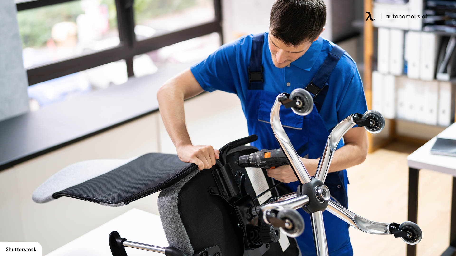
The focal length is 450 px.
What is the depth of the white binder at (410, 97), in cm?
340.0
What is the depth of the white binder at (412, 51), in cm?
321.1
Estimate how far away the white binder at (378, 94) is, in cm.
350.2
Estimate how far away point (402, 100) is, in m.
3.445
